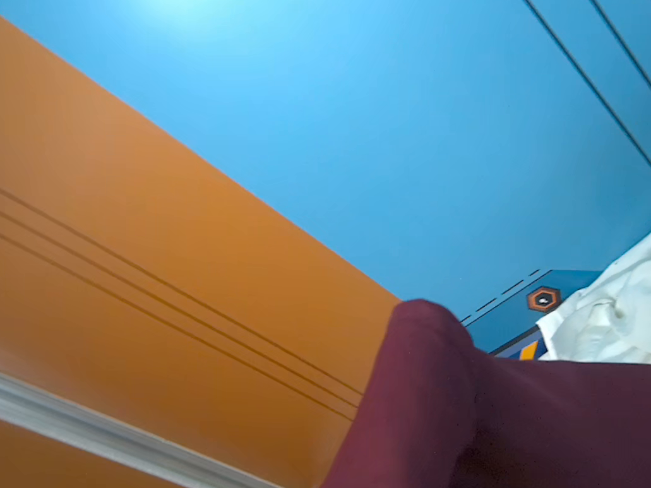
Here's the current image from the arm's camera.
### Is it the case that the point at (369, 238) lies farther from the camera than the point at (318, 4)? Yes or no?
yes

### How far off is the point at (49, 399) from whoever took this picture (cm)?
That's 85.2 centimetres.

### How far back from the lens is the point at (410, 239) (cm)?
I'd say 49.3 centimetres.

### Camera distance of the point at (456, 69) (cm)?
Depth: 36.7 centimetres.

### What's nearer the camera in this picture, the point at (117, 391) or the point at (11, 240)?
The point at (11, 240) is nearer the lens.

